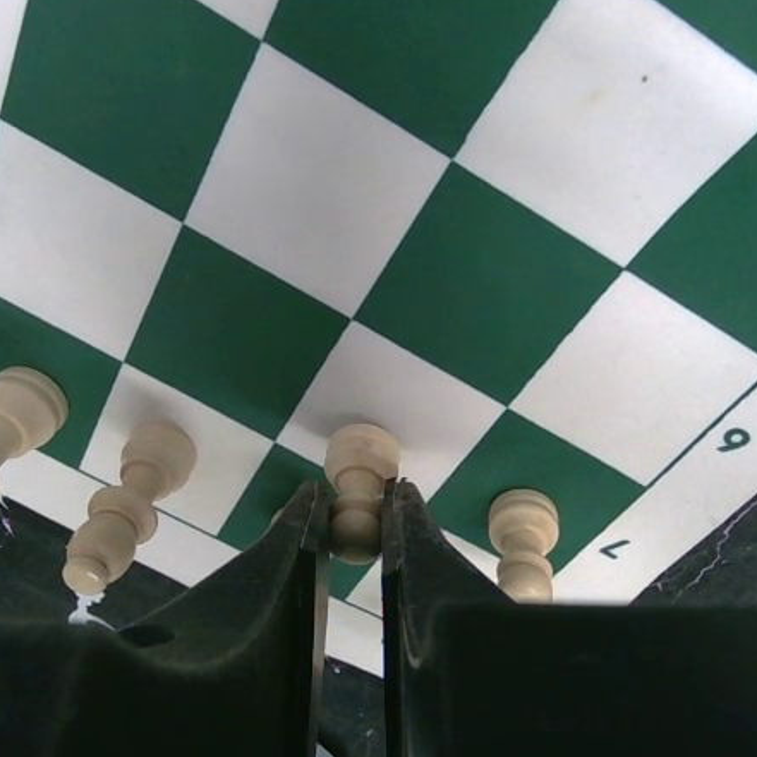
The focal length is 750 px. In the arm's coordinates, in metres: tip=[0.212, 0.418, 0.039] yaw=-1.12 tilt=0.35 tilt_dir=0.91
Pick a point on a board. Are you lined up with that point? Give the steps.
Board: pixel (574, 230)
Going straight down, the gripper lands at: (357, 497)
Gap right in the picture ≈ 0.037 m
Gap up in the picture ≈ 0.051 m
Picture right, in the arm's axes = (cos(yaw), sin(yaw)) = (cos(-1.12), sin(-1.12)) = (0.436, -0.900)
Picture up, in the arm's axes = (-sin(yaw), cos(yaw)) = (0.900, 0.436)
Move = gap right × picture right + gap up × picture up = 0.037 × (0.436, -0.900) + 0.051 × (0.900, 0.436) = (0.062, -0.011) m
New position = tip + move = (0.212, 0.418) + (0.062, -0.011) = (0.274, 0.407) m
Distance to move = √(0.062² + (-0.011)²) = 0.063 m
Lined up (within 0.02 m)? 0.063 ≥ 0.02, so no
